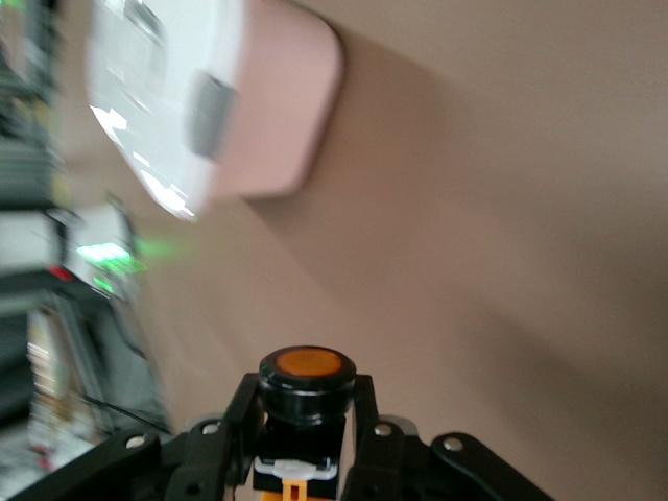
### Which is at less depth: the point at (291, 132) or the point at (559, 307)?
The point at (559, 307).

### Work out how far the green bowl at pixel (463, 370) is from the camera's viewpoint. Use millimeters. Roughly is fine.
Not in frame.

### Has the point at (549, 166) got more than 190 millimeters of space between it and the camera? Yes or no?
Yes.

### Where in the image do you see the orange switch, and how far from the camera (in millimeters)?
(304, 401), 133 millimeters

